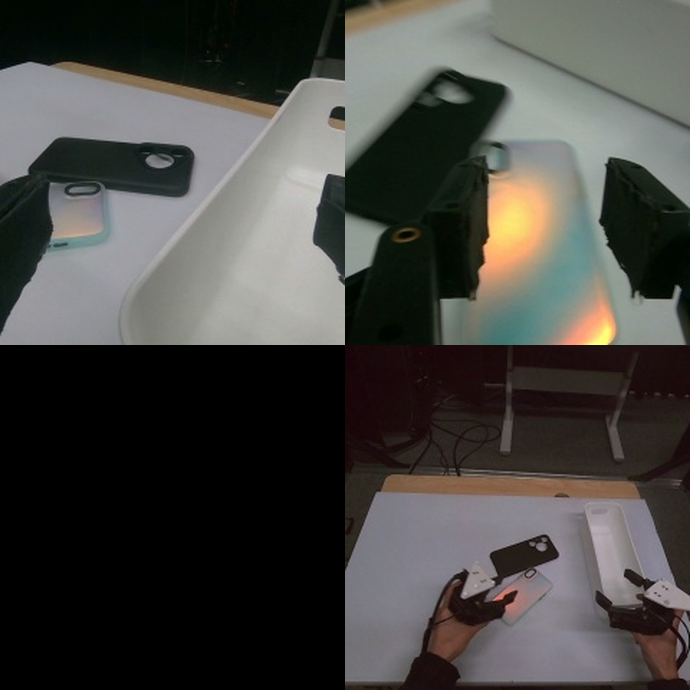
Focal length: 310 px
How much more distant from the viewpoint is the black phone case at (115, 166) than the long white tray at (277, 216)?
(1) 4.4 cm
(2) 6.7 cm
(1)
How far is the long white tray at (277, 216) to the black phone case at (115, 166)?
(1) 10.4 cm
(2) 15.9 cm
(2)
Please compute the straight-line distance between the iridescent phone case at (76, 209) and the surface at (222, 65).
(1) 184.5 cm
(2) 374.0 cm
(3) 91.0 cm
(1)
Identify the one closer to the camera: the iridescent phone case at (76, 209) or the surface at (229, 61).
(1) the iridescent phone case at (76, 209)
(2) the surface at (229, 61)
(1)
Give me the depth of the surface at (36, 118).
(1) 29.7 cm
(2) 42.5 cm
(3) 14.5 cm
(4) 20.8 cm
(2)
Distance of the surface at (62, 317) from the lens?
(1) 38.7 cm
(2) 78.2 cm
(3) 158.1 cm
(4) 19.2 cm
(4)
